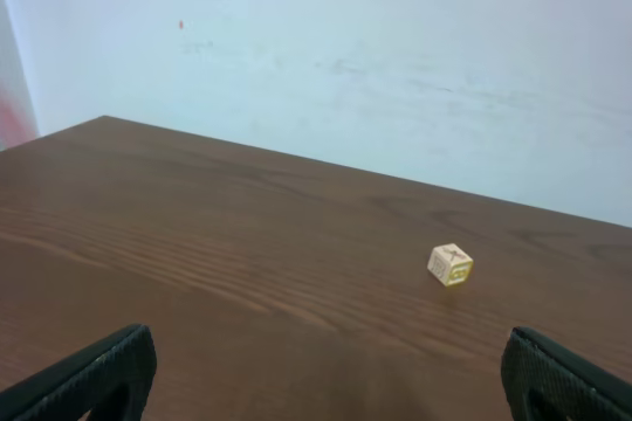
[request] Before I do anything, I need to know how wide the block near <448, 264> is.
A: 1.1 centimetres
B: 2.2 centimetres
C: 4.5 centimetres
D: 0.5 centimetres
[reply] C
[request] Depth to the block near <448, 264>, please.
A: 164.4 centimetres
B: 18.3 centimetres
C: 38.1 centimetres
D: 79.1 centimetres
[reply] C
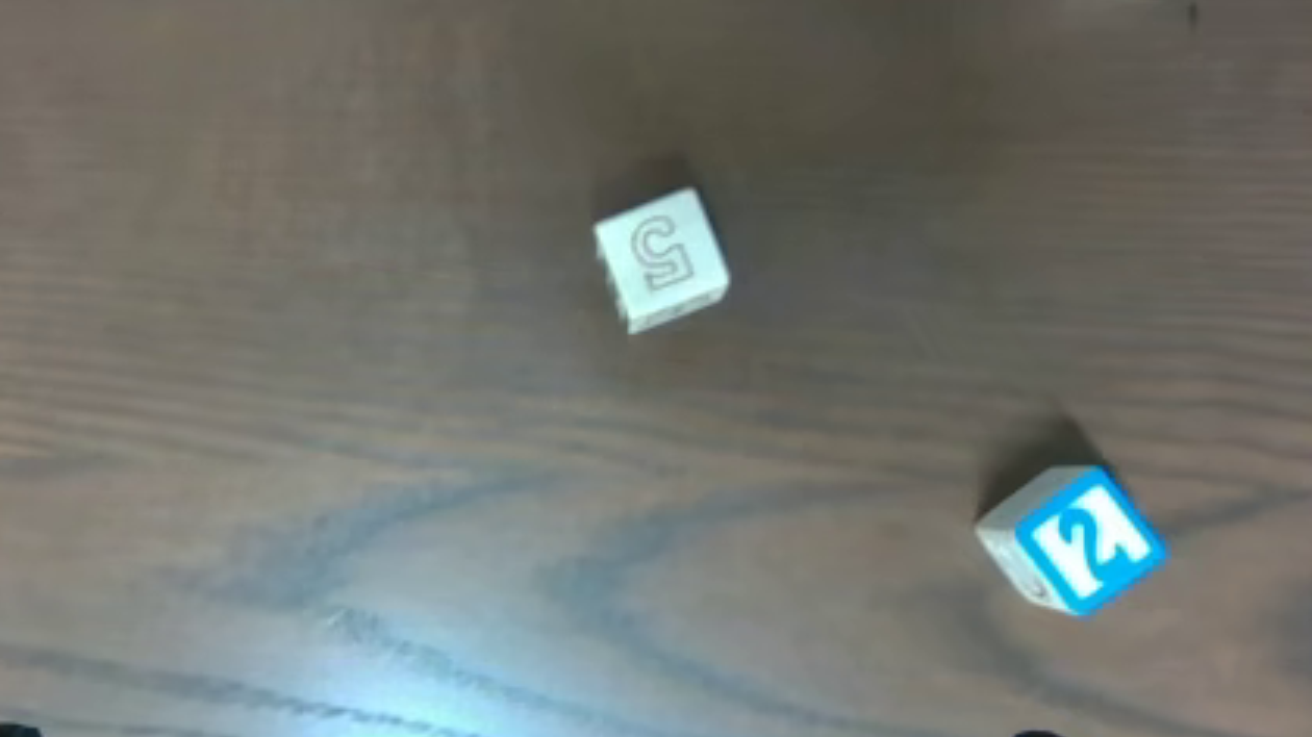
[request] Depth to the block near <660, 245>, please.
A: 55.2 centimetres
B: 28.4 centimetres
C: 14.6 centimetres
D: 7.5 centimetres
[reply] B
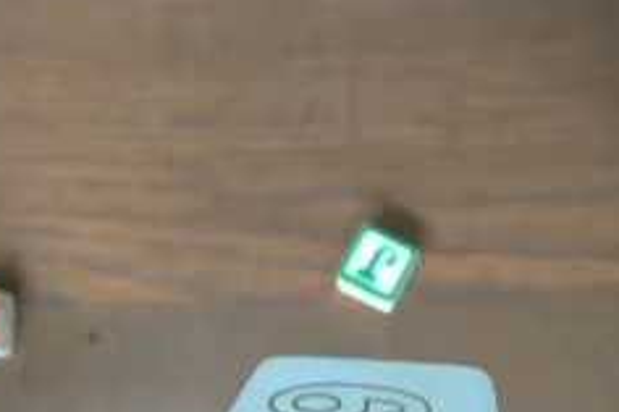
[request] Depth to the green block, please.
A: 39.8 centimetres
B: 80.3 centimetres
C: 161.7 centimetres
[reply] A
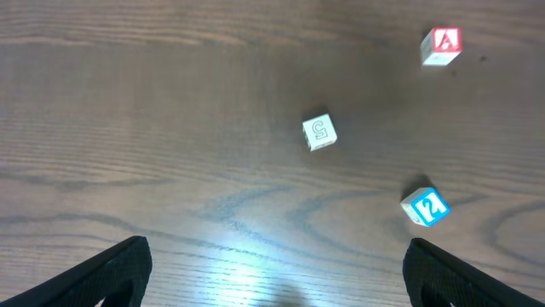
[request] Depth to the cube near <441, 43>, please.
A: 13.7 centimetres
B: 30.4 centimetres
C: 20.4 centimetres
D: 45.4 centimetres
[reply] B
